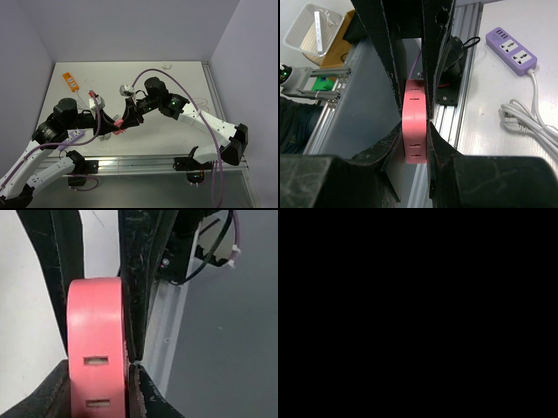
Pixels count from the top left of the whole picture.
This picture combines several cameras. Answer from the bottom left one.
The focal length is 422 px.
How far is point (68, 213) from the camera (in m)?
0.14
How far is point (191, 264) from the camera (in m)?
0.58
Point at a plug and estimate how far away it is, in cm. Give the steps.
Location: (99, 385)
Edges: (69, 379), (128, 376)
Size in the image = √((128 − 69)² + (379 − 376)²) = 59 px
Physical size ≈ 1.8 cm
Distance = focal length × physical size / size in the image = 422 × 1.8 / 59 = 12.9 cm
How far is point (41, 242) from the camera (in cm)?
13.2
